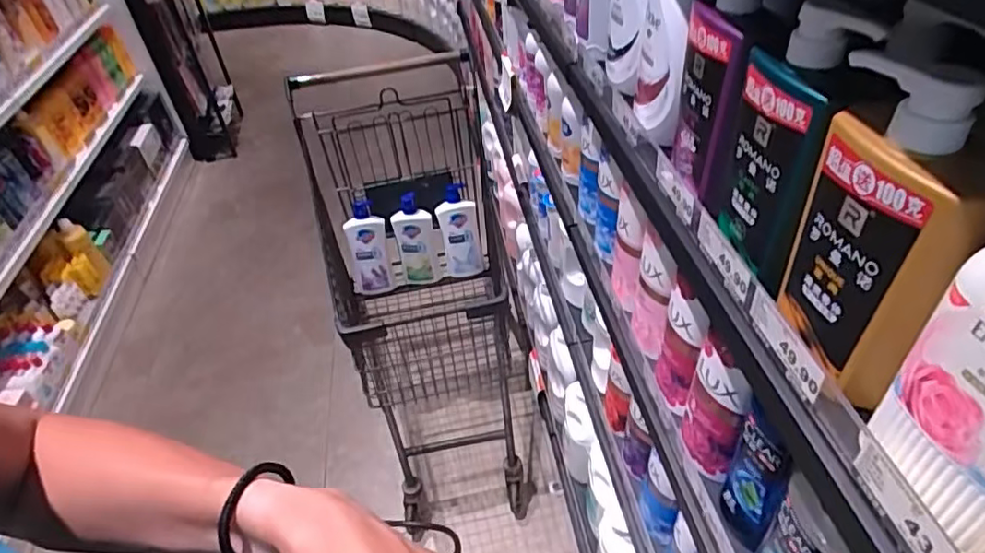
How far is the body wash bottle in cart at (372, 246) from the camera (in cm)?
154.7
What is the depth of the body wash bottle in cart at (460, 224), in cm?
153.7
